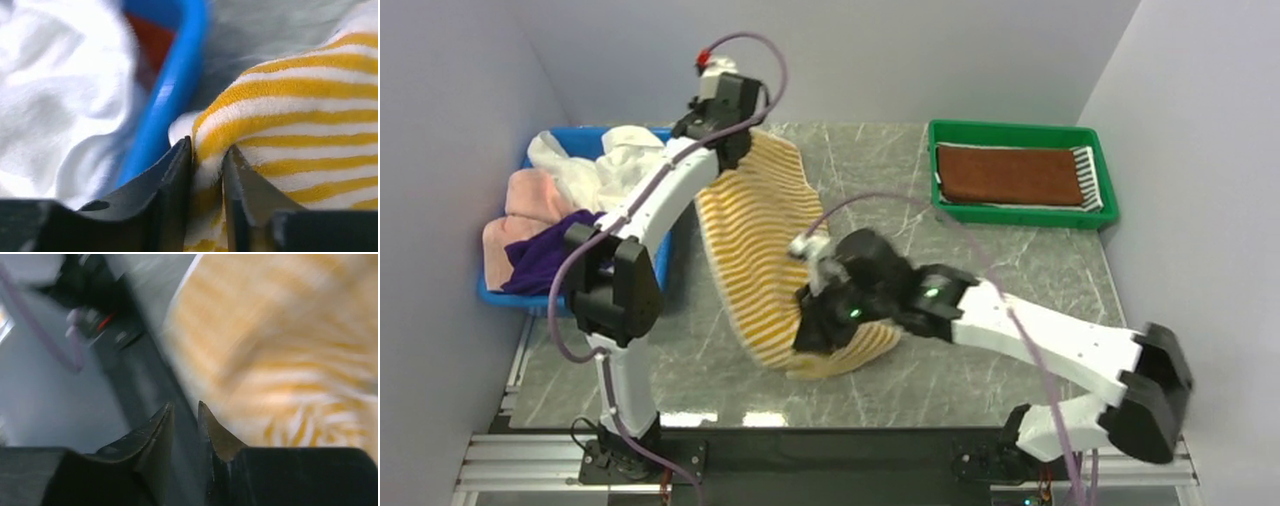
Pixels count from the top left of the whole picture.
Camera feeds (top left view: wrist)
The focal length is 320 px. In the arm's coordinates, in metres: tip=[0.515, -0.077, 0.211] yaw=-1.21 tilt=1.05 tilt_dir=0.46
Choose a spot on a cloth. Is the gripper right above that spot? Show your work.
Cloth: at (353, 114)
Spot straight below the gripper: (207, 147)
Gap right in the picture ≈ 0.079 m
Gap up in the picture ≈ 0.023 m
Picture right, in the arm's axes = (cos(yaw), sin(yaw)) = (cos(-1.21), sin(-1.21)) = (0.353, -0.936)
Picture up, in the arm's axes = (-sin(yaw), cos(yaw)) = (0.936, 0.353)
Move = gap right × picture right + gap up × picture up = 0.079 × (0.353, -0.936) + 0.023 × (0.936, 0.353) = (0.049, -0.066) m
New position = tip + move = (0.515, -0.077) + (0.049, -0.066) = (0.564, -0.143) m
Distance to move = √(0.049² + (-0.066)²) = 0.082 m
Lined up (within 0.02 m)? 0.082 ≥ 0.02, so no
